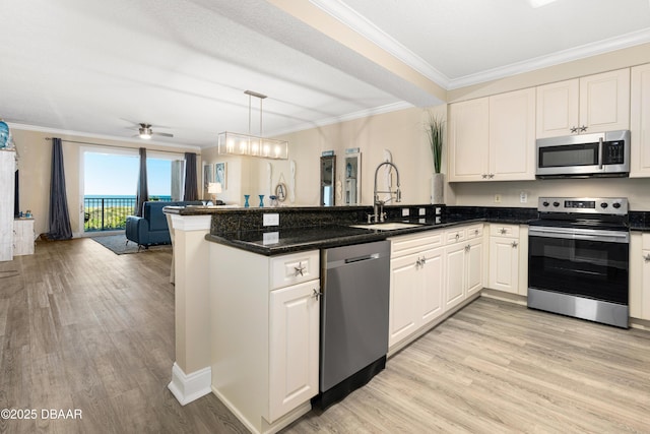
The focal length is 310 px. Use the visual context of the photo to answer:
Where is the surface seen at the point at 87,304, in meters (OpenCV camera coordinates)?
(-2.41, 0.89, 3.13)

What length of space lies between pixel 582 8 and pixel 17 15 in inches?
178

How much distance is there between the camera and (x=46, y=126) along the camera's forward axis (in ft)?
22.5

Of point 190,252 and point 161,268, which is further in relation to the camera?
point 161,268

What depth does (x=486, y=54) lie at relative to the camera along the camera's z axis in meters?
3.08

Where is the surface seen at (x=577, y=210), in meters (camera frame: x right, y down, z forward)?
(2.51, -0.06, 3.05)

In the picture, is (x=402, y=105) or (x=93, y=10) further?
(x=402, y=105)

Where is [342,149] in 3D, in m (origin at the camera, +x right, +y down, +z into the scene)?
(0.32, -1.21, 5.54)

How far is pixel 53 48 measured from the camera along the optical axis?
311cm

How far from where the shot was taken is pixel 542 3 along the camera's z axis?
2.29 metres

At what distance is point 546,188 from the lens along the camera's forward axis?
11.3ft

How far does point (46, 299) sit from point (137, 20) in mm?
2941

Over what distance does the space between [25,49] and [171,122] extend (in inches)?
119

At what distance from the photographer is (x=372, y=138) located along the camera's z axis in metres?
5.03

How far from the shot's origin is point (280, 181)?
7000 millimetres

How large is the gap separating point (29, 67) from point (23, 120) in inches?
150

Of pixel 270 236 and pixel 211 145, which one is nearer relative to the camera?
pixel 270 236

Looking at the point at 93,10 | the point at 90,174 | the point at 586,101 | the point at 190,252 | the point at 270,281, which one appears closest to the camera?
the point at 270,281

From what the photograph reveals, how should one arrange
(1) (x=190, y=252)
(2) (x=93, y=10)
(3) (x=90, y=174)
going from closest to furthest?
(1) (x=190, y=252), (2) (x=93, y=10), (3) (x=90, y=174)

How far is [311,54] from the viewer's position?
2.52 meters

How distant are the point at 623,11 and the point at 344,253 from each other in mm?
2930

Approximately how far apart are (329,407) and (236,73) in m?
3.56

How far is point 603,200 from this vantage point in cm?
293
